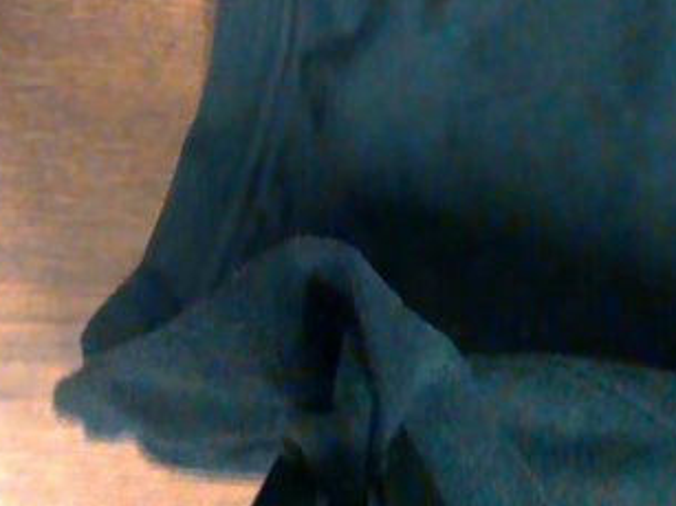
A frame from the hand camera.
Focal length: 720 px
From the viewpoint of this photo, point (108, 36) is 20.5 cm away.
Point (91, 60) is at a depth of 20.5 cm.
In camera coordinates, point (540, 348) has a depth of 20.8 cm.
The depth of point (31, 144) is 20.4 cm.
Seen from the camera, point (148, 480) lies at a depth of 20.4 cm.
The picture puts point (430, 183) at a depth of 20.2 cm.
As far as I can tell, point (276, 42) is 19.3 cm from the camera.
